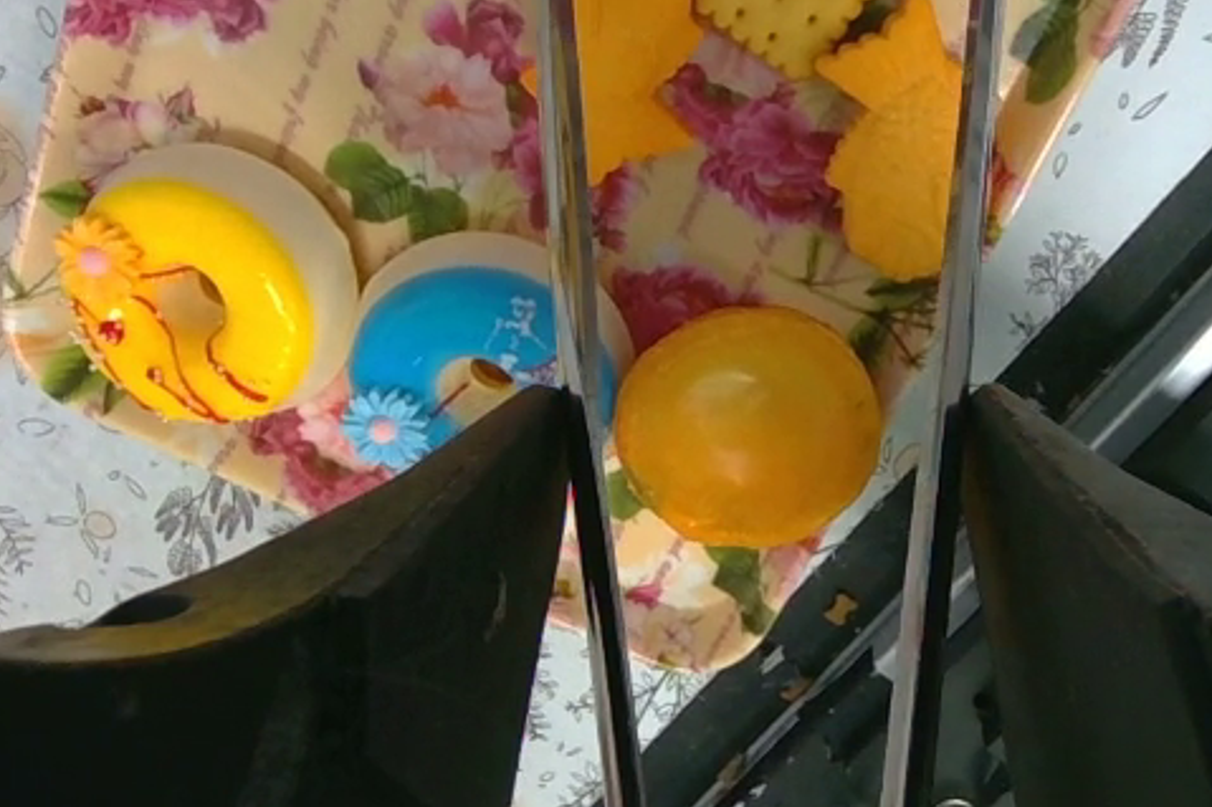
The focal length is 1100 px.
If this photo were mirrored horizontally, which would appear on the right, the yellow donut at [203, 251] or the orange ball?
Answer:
the yellow donut
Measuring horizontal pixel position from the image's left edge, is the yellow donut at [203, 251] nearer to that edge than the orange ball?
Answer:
yes
